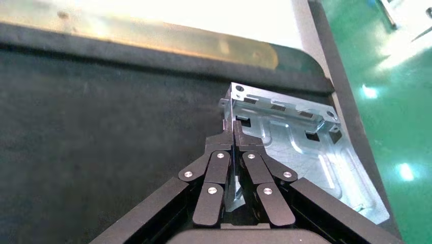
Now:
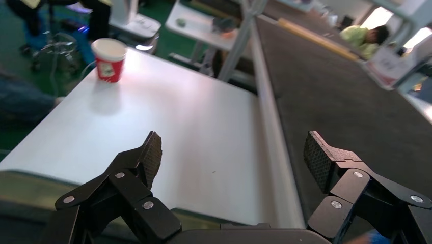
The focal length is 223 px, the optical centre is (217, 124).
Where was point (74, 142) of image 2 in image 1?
out of view
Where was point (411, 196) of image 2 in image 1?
on the gripper
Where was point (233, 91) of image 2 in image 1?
out of view
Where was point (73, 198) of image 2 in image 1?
on the gripper
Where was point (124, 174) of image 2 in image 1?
on the gripper
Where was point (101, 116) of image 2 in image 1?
out of view
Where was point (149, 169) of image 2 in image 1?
on the gripper
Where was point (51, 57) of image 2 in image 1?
out of view
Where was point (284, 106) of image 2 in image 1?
out of view
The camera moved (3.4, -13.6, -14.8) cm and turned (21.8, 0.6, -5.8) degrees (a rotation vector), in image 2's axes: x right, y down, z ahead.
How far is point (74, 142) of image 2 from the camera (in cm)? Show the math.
Same point in image 1: out of view, so can't triangulate
Depth ~ 48.7 cm
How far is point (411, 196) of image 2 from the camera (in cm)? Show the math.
Same point in image 1: it moves with the camera, so can't triangulate
Depth ~ 8.8 cm
